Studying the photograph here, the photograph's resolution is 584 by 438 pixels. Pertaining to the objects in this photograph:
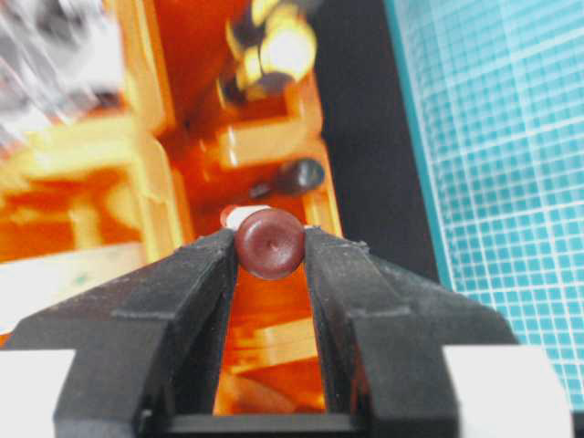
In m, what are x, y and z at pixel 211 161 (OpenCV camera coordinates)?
(-0.039, -0.030, 0.325)

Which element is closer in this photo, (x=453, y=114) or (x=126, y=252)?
(x=126, y=252)

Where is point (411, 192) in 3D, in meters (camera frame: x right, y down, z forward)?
(0.104, -0.018, 0.464)

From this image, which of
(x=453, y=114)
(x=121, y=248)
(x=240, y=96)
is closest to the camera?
(x=121, y=248)

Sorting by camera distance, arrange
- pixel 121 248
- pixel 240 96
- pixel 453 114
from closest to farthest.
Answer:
pixel 121 248
pixel 240 96
pixel 453 114

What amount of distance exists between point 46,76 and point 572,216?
320 mm

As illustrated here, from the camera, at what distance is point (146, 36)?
0.278 metres

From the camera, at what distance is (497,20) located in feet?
1.288

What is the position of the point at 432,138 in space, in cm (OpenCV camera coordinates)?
(11.6, -5.9, 44.3)

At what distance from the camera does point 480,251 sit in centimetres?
42.2

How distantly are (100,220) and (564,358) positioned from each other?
31.4cm

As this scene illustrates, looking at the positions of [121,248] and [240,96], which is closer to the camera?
[121,248]

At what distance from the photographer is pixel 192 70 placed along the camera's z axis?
0.420 meters

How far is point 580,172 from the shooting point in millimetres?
362

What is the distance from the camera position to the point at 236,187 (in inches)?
14.53

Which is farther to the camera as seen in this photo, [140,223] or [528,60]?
[528,60]

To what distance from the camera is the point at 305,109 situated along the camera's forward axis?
32.5 centimetres

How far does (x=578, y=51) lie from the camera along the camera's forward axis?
0.355 meters

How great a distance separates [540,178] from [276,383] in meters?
0.225

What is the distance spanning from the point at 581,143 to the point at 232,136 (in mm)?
219

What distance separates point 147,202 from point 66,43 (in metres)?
0.090

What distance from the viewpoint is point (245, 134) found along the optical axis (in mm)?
312

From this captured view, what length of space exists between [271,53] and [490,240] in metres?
0.223
